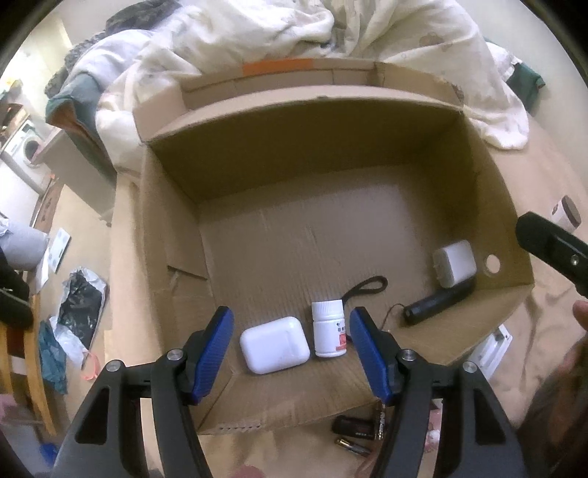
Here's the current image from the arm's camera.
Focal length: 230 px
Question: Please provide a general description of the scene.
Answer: An open cardboard box holding a few small items, including a white rounded case, a small bottle and a black cylindrical object with a cord, sits on a light-coloured surface. White fabric is bunched up behind it, and assorted small objects lie around it. Black gripper parts with blue pads reach in from the lower edge of the view.

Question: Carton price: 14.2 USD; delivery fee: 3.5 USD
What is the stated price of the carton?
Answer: 14.2 USD

Question: How far does the open cardboard box located at column 331, row 136 lie from the point of view of this shot? Report lengths in metres.
Answer: 0.172

Question: how far away is the white earbud case located at column 274, row 344 from the open cardboard box located at column 331, row 136
Report lengths in metres.
Answer: 0.179

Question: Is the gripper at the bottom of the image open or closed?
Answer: The gripper is open, with a clear gap between its two blue-padded fingers.

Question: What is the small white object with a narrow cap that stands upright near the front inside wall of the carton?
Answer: It is a small white plastic bottle.

Question: Looking at this photo, what's the depth of the black flashlight located at column 437, row 300? Report lengths in metres.
Answer: 0.188

